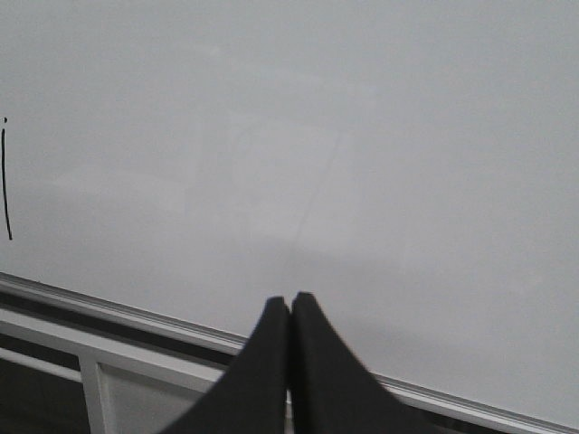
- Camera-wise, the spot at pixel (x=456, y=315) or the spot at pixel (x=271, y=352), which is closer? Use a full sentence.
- Checking the spot at pixel (x=456, y=315) against the spot at pixel (x=271, y=352), the one with less depth is the spot at pixel (x=271, y=352).
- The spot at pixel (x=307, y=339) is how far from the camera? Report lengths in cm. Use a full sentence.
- The distance from the camera to the spot at pixel (x=307, y=339) is 8.9 centimeters.
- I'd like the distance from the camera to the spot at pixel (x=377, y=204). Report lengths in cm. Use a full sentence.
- The spot at pixel (x=377, y=204) appears at a camera distance of 28.7 centimeters.
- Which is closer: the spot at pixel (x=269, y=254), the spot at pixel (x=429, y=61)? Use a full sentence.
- Between the spot at pixel (x=269, y=254) and the spot at pixel (x=429, y=61), the one that comes first in depth is the spot at pixel (x=429, y=61).
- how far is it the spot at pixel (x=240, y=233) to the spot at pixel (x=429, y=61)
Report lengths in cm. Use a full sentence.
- In the real scene, the spot at pixel (x=240, y=233) and the spot at pixel (x=429, y=61) are separated by 16.8 centimeters, point to point.
